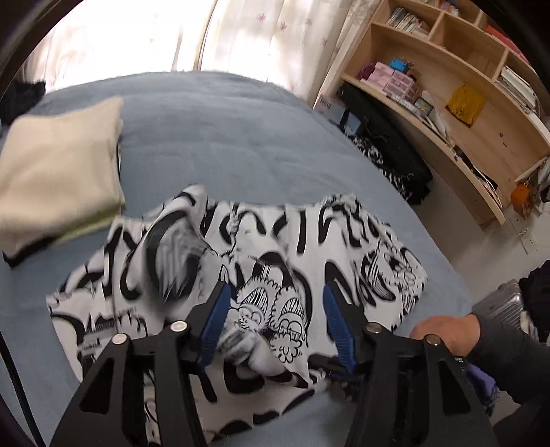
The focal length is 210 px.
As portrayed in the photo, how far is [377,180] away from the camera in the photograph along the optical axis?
67.2 centimetres

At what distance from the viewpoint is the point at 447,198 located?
83.2cm

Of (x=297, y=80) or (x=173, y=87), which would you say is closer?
(x=173, y=87)

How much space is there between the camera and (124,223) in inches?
9.21

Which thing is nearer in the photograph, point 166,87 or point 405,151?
point 166,87

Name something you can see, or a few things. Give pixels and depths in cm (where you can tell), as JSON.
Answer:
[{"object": "blue bed", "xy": [223, 137], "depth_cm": 47.3}, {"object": "suitcase", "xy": [502, 303]}]

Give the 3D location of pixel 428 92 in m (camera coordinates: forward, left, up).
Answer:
(0.661, -0.782, 0.708)

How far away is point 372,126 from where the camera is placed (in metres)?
0.865

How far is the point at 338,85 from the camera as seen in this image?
946 millimetres

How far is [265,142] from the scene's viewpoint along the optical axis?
0.521 meters

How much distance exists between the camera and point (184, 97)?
1.762 ft

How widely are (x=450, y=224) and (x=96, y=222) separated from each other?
1.357 m

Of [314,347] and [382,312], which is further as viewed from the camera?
[382,312]

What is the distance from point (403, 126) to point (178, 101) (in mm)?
1032

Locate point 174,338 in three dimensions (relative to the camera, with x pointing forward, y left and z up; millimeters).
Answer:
(66, 37, -39)

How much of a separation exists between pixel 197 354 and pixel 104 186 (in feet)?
0.936

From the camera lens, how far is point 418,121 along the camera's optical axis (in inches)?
25.94

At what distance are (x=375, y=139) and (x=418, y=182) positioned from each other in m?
0.298
